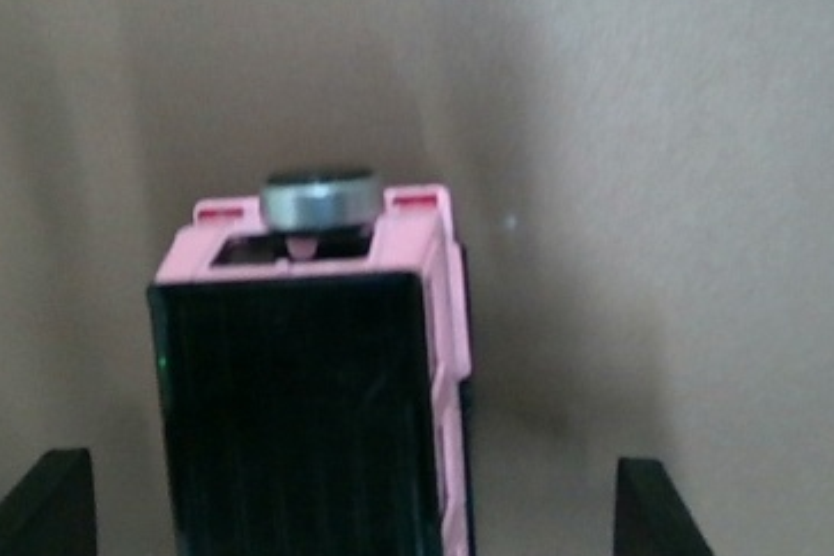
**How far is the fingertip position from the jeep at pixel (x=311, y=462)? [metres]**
0.032 m

